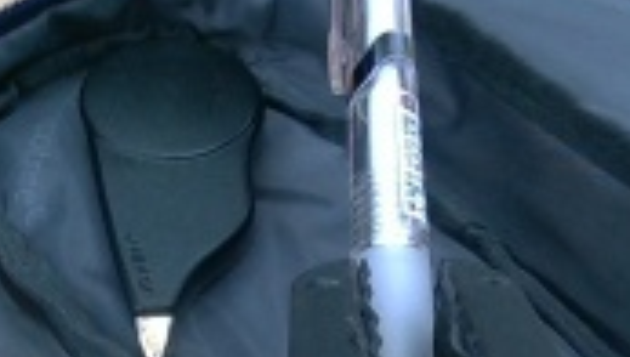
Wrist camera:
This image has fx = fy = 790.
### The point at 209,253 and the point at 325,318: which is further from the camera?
point at 209,253

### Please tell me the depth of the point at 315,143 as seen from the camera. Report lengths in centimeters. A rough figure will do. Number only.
23

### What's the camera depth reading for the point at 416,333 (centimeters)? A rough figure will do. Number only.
9

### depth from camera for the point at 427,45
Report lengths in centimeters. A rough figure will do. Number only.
20

